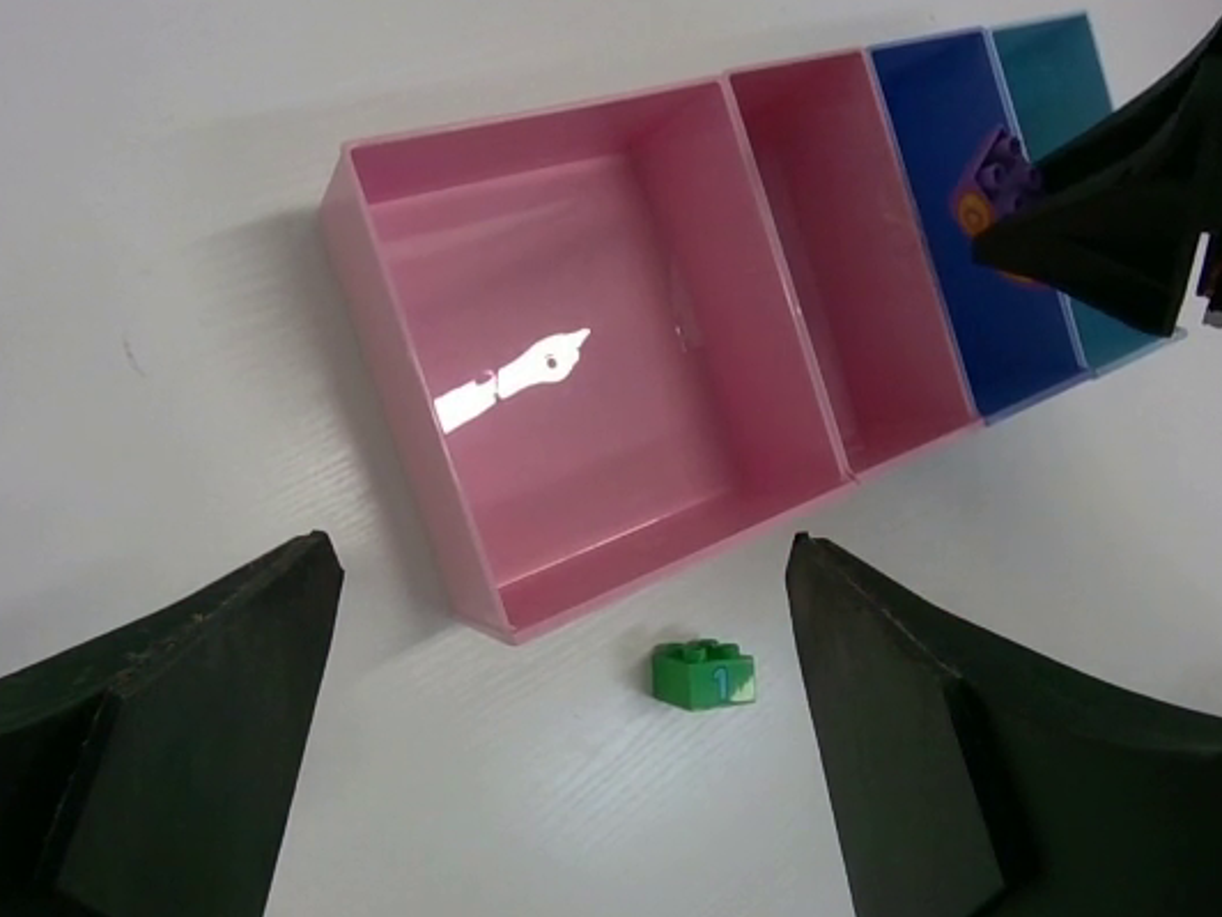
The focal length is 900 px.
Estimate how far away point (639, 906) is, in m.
0.375
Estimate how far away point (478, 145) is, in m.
0.320
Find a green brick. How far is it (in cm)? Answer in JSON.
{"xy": [699, 674], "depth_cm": 36.1}
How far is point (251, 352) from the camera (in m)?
0.328
